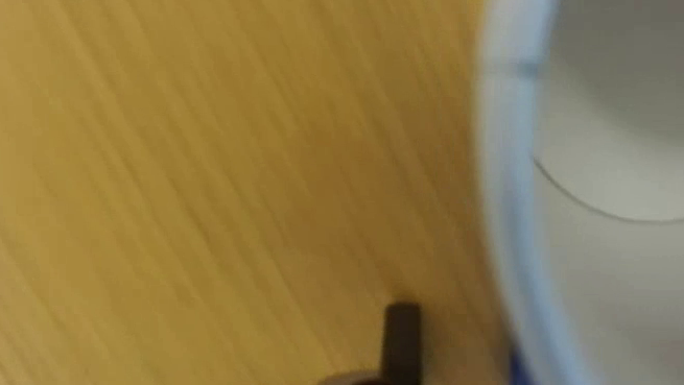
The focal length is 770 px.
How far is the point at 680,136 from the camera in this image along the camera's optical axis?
0.479 feet

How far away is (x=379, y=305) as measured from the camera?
6.31 inches

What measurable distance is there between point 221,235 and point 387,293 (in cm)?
3.6

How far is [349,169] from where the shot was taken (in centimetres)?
15.5

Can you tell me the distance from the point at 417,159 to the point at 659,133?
48mm

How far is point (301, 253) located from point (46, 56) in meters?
0.06

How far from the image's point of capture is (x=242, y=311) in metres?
0.16

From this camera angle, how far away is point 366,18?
14.9cm

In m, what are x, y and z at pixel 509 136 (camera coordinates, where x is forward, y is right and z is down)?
(0.045, 0.010, -0.003)

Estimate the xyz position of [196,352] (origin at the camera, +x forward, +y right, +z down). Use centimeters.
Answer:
(16.6, -3.1, 3.4)

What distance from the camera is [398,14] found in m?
0.15

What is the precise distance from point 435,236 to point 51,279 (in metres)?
0.08

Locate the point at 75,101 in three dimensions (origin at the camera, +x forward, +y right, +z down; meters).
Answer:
(0.158, -0.052, -0.017)

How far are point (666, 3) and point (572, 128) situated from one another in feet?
0.09

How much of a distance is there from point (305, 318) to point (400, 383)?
0.04 m

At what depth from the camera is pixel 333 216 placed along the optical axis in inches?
6.20

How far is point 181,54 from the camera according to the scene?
0.15 metres

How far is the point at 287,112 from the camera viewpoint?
0.15 m
